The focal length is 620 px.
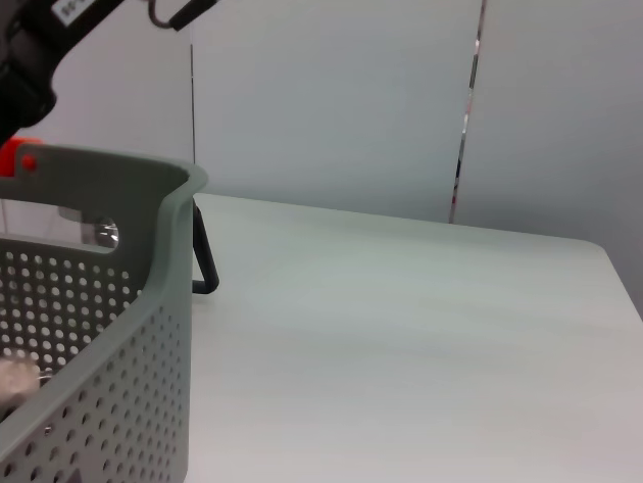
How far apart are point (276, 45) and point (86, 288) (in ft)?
1.828

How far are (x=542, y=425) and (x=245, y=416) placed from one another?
0.213m

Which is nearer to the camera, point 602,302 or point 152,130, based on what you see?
point 602,302

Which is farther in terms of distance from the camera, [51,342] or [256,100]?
[256,100]

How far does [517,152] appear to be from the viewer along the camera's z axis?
2.839 feet

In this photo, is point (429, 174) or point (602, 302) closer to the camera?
point (602, 302)

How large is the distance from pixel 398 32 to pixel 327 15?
97mm

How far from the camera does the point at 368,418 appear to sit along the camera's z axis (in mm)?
447

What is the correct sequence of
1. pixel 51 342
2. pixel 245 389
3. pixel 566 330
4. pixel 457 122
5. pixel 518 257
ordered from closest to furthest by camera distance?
1. pixel 51 342
2. pixel 245 389
3. pixel 566 330
4. pixel 518 257
5. pixel 457 122

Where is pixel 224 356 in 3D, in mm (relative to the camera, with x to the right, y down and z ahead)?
(-80, 94, 507)

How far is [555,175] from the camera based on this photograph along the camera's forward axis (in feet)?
2.852

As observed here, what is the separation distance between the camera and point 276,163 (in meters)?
0.909

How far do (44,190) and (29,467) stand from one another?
0.693 ft

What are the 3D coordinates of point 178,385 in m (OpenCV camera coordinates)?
(-0.077, 0.077, 0.334)

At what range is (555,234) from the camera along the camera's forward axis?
2.946 ft

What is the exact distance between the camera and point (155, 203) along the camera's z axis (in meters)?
0.356

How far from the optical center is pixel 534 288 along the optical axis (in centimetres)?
66.8

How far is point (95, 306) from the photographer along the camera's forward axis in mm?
390

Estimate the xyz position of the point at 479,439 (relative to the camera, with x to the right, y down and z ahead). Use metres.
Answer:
(0.109, 0.137, 0.433)

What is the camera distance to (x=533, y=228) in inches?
35.41

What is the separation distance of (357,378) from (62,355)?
8.55 inches

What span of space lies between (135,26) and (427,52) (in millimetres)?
373

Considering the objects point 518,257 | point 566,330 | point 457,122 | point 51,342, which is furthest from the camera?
point 457,122
